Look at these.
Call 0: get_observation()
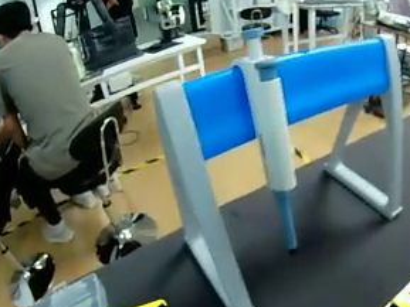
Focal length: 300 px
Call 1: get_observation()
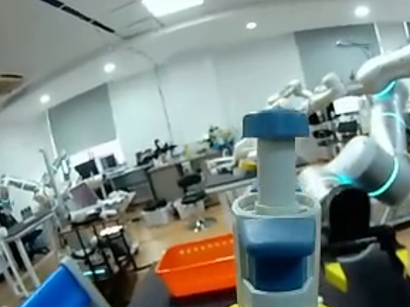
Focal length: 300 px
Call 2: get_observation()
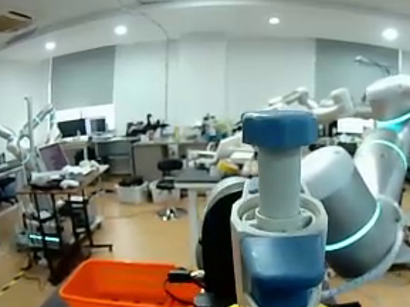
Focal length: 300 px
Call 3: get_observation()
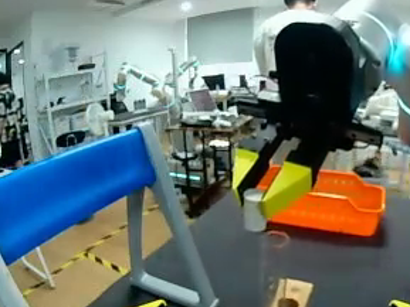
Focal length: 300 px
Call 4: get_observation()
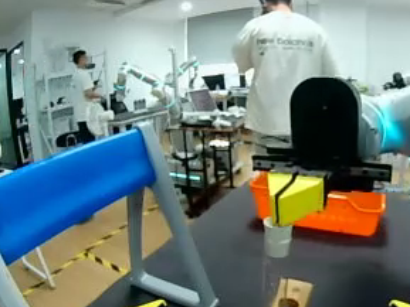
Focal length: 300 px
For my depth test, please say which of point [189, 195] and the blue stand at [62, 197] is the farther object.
point [189, 195]
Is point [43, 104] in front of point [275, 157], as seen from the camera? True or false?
false
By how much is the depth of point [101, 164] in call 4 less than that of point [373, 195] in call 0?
0.4 ft
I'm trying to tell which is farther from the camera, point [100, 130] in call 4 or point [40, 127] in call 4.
point [40, 127] in call 4
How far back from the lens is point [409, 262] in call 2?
5.9 ft
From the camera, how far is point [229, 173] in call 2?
6.0 ft
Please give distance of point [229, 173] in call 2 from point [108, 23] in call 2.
11.4 ft
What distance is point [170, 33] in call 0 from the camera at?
6.2 ft
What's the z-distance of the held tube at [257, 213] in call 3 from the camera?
0.6 ft
